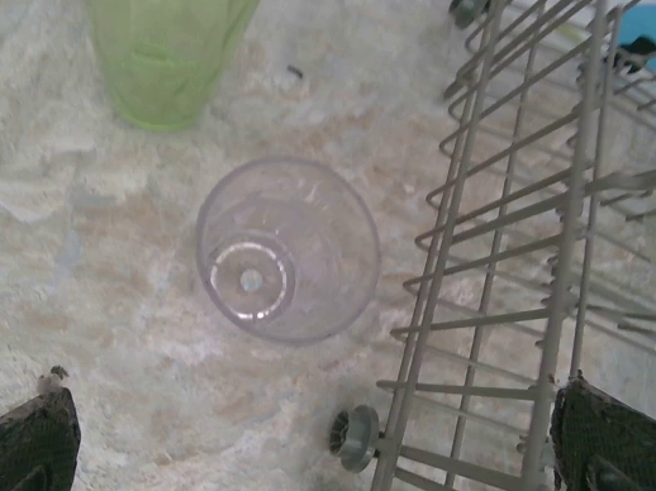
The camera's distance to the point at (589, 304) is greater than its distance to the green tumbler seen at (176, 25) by 19.5cm.
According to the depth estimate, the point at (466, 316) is 34.6cm from the camera.
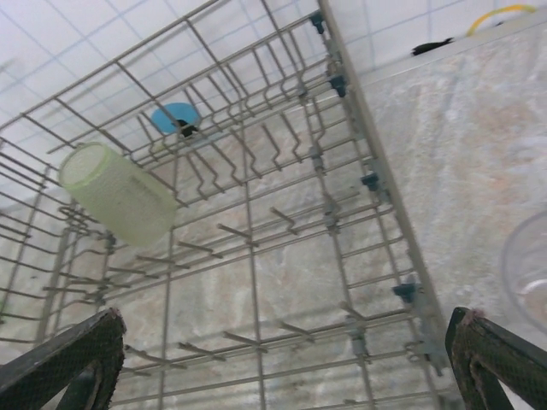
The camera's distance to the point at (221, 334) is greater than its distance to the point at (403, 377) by 8.9cm.
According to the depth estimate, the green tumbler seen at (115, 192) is 33.0cm from the camera.
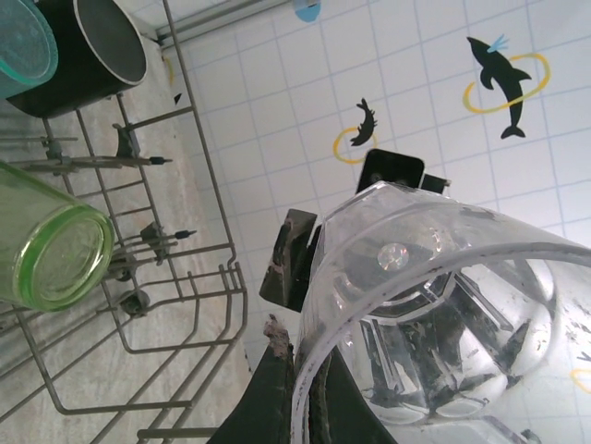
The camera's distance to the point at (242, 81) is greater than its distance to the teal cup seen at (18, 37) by 48.1cm.
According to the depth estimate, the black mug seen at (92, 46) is 26.6cm from the camera.
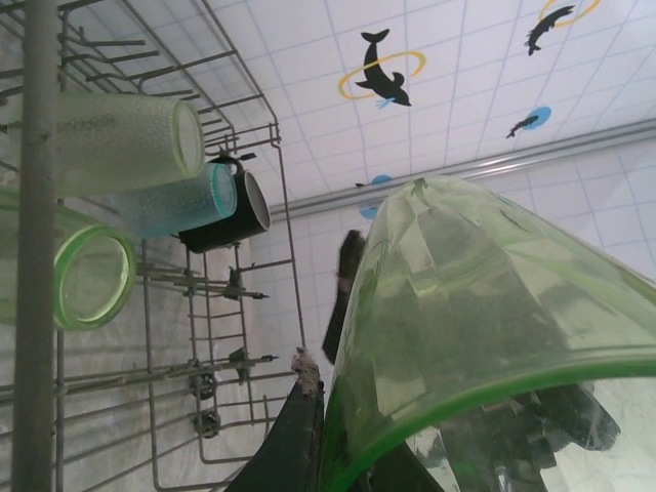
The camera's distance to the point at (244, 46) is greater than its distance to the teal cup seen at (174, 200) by 11.4cm.
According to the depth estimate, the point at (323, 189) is 88.7cm from the camera.
